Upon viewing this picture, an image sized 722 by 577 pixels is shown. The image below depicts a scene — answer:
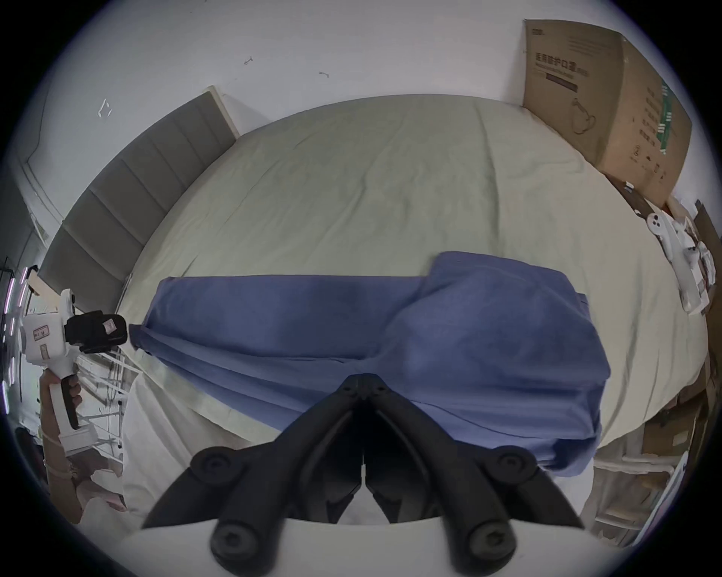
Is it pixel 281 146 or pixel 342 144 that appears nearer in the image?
pixel 342 144

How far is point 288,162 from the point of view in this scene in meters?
0.440

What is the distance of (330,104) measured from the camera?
74.2cm

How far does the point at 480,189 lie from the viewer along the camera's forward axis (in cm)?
27.3

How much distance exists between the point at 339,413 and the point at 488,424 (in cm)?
13.1

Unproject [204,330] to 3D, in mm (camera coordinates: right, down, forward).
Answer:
(-194, 52, 215)

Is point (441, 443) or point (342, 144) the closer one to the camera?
point (441, 443)

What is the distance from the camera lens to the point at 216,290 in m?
0.257

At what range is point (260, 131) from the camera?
2.487ft

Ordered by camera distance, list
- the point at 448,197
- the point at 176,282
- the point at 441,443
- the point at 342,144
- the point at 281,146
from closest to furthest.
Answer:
the point at 441,443 < the point at 448,197 < the point at 176,282 < the point at 342,144 < the point at 281,146

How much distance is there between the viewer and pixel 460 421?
131 mm

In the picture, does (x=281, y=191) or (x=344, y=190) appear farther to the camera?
(x=281, y=191)

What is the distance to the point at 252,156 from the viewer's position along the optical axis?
21.94 inches

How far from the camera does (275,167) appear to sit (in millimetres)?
442

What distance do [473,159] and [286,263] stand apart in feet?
1.243

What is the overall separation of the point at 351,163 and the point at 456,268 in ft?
0.995

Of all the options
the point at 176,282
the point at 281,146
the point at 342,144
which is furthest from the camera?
the point at 281,146

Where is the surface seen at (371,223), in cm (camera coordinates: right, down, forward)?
(1.4, -8.7, 27.5)

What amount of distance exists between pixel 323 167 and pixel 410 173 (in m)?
0.179

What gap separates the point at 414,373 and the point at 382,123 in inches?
24.05

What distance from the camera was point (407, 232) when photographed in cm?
25.6

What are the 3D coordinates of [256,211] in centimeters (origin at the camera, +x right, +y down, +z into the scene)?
(-19.7, -14.6, 35.6)

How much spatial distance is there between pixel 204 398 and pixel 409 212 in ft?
1.185
